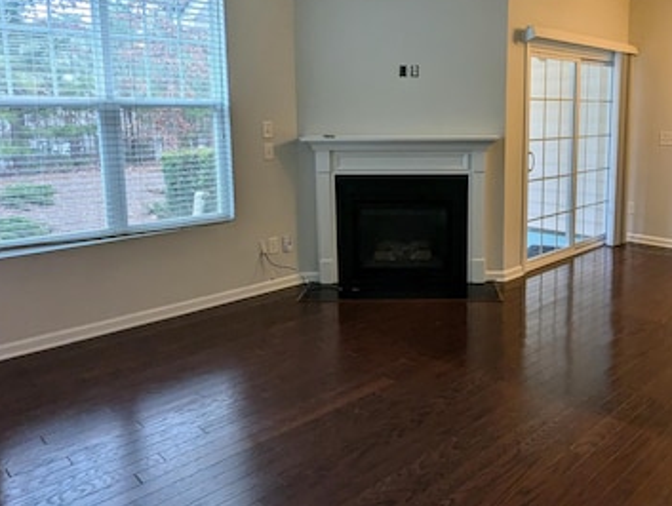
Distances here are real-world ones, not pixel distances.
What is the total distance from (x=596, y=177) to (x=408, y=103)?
2425mm

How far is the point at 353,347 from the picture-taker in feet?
11.6

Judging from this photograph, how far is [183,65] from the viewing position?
3.95 metres

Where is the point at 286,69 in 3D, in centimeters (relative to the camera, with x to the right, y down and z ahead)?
(-37, -144, 439)

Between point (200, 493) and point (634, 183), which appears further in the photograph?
point (634, 183)

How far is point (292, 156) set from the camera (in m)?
4.58

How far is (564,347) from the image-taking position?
328cm

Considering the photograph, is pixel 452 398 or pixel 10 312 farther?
pixel 10 312

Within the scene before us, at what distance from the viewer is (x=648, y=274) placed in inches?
179

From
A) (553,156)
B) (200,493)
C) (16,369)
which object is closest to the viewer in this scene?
(200,493)

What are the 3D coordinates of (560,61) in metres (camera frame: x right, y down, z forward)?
(2.06, -1.76, 4.77)

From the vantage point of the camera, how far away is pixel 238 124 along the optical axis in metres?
4.24

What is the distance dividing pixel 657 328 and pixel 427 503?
7.34 feet

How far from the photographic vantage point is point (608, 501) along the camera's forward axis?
6.59 ft

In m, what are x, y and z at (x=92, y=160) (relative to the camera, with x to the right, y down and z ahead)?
(-1.45, -0.59, 3.73)

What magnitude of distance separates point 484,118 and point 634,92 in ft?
7.42

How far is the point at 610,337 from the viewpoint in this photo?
3369mm

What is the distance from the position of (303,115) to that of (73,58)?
161 centimetres

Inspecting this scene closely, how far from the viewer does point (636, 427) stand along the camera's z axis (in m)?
2.43

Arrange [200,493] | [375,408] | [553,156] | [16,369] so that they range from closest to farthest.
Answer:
[200,493] < [375,408] < [16,369] < [553,156]

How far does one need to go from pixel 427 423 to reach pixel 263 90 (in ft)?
9.15

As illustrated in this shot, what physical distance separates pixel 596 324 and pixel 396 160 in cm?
189

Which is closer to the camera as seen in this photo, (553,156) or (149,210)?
(149,210)
